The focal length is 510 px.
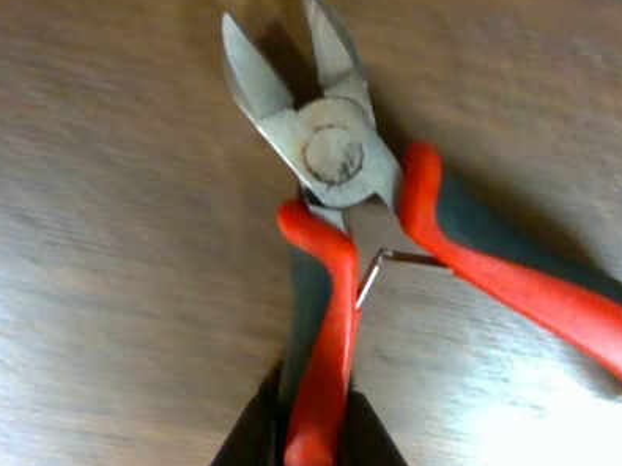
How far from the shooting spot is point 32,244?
0.083 metres

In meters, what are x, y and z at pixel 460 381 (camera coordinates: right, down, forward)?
(0.028, 0.028, 0.095)

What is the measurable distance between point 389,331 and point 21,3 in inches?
2.98

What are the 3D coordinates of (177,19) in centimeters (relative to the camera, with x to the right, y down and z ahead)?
(-1.9, -3.0, 7.1)

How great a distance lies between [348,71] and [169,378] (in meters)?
0.062

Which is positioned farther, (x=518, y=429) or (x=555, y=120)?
(x=518, y=429)

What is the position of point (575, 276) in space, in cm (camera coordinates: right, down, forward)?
(4.4, 0.7, 8.4)

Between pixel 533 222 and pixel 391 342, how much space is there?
0.032 meters

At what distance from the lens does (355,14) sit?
0.236ft

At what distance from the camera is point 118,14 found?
0.071 meters

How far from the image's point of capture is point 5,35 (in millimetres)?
71

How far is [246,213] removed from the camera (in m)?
0.082

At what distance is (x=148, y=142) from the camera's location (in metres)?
0.077

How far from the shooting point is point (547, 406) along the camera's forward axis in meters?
0.098

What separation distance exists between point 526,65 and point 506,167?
1.5 centimetres

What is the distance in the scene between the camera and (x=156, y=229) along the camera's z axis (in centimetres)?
8.2

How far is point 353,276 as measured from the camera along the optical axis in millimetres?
84

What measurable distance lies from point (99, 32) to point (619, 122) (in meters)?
0.079

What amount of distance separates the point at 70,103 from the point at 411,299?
63mm
